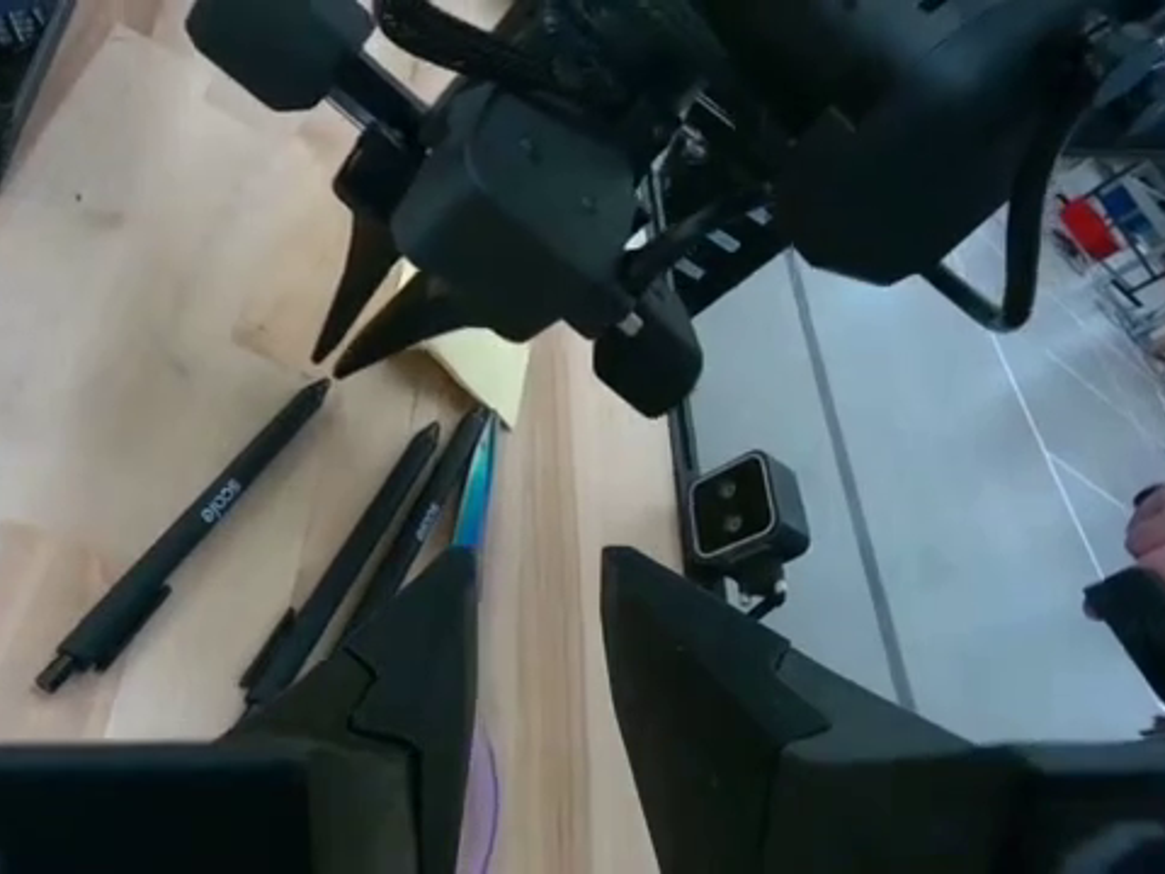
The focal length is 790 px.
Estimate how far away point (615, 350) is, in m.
0.250
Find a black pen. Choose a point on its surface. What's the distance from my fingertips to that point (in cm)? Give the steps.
Where the fingertips would meet: pixel (543, 582), depth ≈ 11.0 cm
Black pen: pixel (105, 632), depth ≈ 21.6 cm
Forward = object depth − fingertip depth = 21.6 − 11.0 = 10.6 cm
Right of the fingertips ≈ -11.1 cm
Down from the fingertips ≈ 3.3 cm
Total distance = √(forward² + right² + down²) = √(10.6² + (-11.1)² + 3.3²) = 15.7 cm
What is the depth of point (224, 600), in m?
0.243
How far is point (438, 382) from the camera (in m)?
0.342
